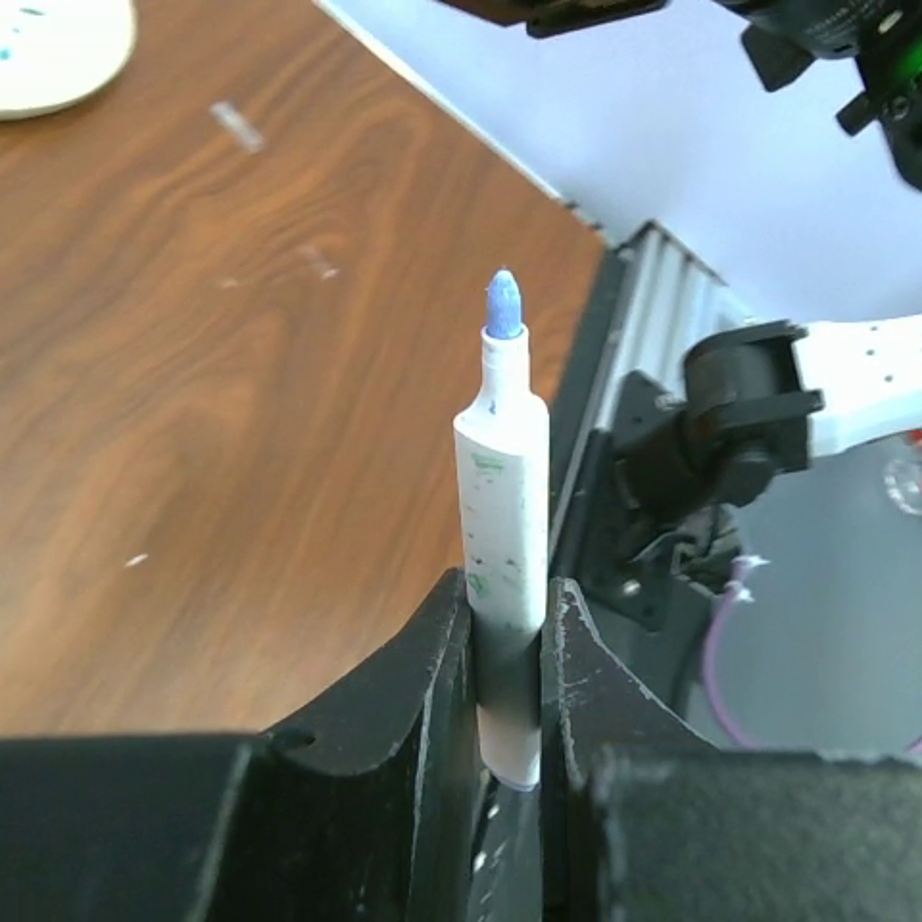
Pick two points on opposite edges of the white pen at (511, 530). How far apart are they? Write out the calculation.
Physical size ≈ 1.2 cm
Endpoints: (461, 530), (546, 530)
Apparent size = 546 − 461 = 85 px
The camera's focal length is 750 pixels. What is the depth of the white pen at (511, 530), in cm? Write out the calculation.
Depth = focal length × physical size / apparent size = 750 × 1.2 / 85 = 10.6 cm
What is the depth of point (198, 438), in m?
0.358
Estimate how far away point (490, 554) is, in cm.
10.9
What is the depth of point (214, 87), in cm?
45.9
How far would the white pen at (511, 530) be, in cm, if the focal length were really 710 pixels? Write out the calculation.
Depth = focal length × physical size / apparent size = 710 × 1.2 / 85 = 10.0 cm
